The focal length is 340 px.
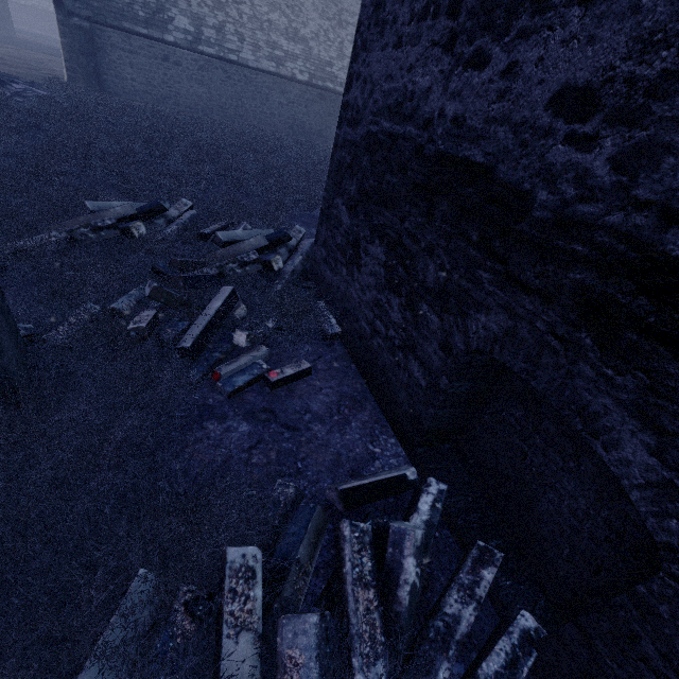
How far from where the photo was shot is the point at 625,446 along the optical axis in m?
1.58

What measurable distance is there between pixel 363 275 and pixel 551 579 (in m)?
3.05

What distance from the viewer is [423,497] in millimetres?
2721

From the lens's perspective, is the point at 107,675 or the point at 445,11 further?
the point at 445,11

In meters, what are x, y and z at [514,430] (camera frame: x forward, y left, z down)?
(2.59, -1.33, 0.69)

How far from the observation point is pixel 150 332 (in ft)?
10.5

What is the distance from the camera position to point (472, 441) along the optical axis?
298cm

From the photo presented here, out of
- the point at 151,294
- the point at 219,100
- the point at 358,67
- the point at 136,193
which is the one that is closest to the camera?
the point at 151,294

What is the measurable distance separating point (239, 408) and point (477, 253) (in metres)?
2.45

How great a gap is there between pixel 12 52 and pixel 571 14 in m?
35.2

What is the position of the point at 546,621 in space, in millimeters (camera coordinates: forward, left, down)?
(2240, -1369, 1859)

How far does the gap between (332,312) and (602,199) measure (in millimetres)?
3411

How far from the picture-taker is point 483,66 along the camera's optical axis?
86.4 inches

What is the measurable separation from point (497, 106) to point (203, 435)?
323 cm

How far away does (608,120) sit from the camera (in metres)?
1.57

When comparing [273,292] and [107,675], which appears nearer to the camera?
[107,675]

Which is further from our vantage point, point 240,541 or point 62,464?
point 62,464

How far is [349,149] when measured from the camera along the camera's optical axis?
161 inches

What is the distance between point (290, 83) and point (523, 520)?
2373cm

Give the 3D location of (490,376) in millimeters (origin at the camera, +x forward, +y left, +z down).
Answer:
(2729, -1215, 294)

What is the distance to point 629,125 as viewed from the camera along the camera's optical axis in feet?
4.91

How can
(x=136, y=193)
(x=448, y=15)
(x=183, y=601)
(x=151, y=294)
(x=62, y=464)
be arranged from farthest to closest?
(x=136, y=193) > (x=151, y=294) > (x=448, y=15) > (x=62, y=464) > (x=183, y=601)

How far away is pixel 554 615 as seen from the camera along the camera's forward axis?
2.28 m
